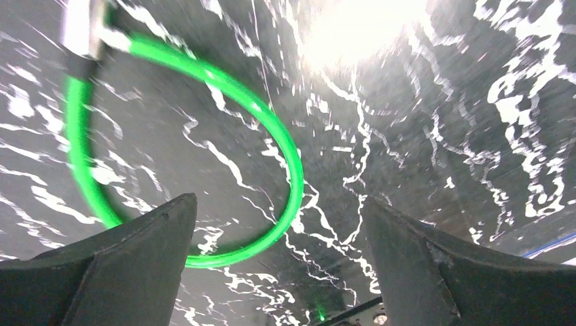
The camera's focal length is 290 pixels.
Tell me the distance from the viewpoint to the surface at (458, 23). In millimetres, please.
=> I'd say 209 mm.
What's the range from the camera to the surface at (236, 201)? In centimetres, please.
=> Around 27.7 cm.
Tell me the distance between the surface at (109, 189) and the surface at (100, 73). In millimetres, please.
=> Roughly 103 mm in a straight line.
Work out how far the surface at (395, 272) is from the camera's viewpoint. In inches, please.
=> It's roughly 4.2 in from the lens.
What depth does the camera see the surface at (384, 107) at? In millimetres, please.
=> Its depth is about 240 mm.
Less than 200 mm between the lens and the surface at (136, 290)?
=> yes
